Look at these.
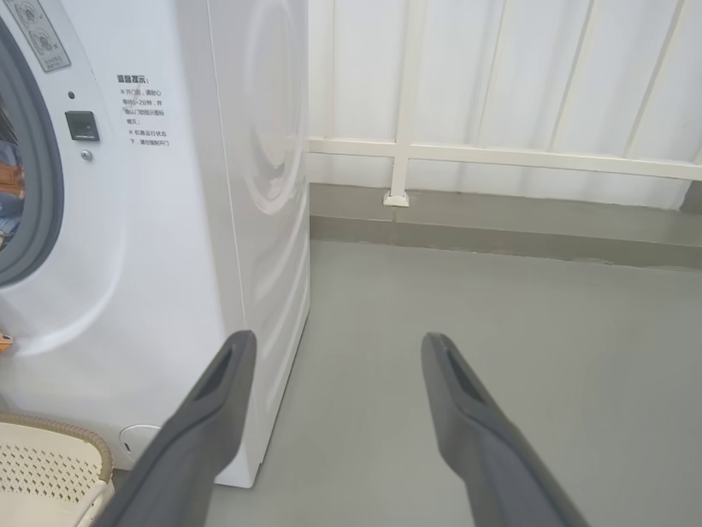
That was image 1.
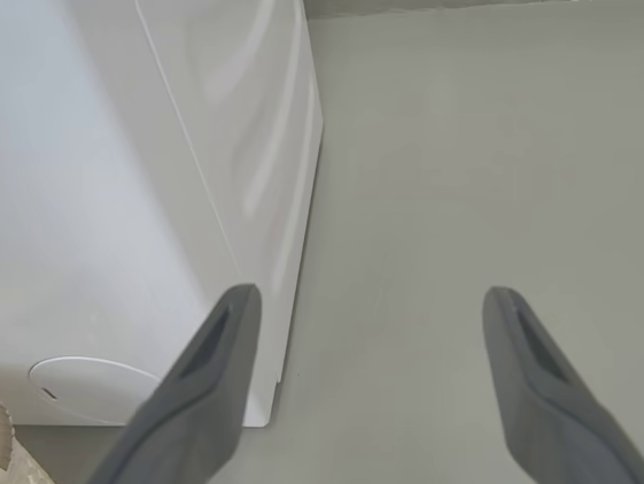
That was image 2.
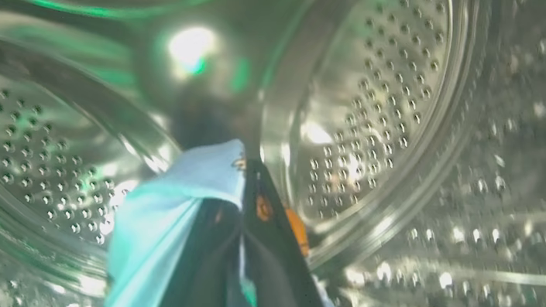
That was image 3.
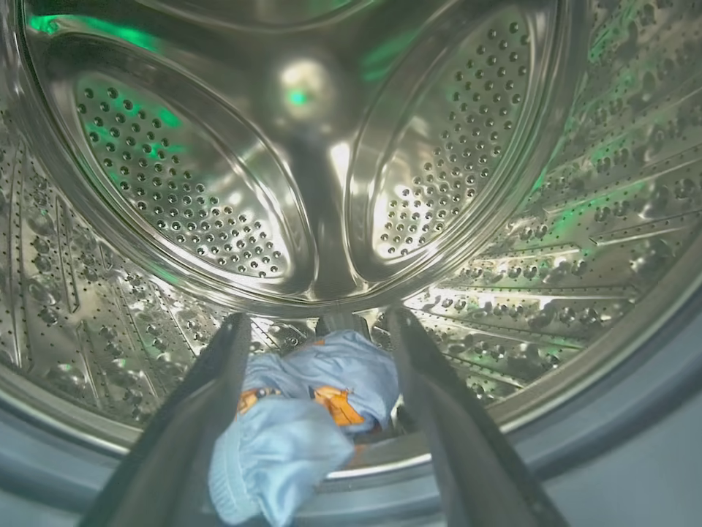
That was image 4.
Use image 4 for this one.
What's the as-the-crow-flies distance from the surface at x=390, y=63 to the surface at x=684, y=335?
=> Roughly 31.1 centimeters
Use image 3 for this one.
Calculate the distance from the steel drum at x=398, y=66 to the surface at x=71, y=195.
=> Roughly 34.1 centimeters
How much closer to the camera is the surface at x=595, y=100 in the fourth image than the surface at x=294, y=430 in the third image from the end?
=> 13.9 centimeters
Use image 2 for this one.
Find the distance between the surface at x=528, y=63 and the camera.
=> Roughly 83.2 centimeters
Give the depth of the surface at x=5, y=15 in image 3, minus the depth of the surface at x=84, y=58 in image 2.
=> 4.4 centimeters
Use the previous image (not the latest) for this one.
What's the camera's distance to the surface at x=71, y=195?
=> Roughly 36.5 centimeters
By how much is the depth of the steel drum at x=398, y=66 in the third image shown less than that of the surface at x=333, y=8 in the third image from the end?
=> 65.2 centimeters
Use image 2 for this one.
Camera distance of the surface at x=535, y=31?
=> Roughly 89.5 centimeters
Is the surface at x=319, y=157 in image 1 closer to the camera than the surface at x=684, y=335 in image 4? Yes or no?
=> No
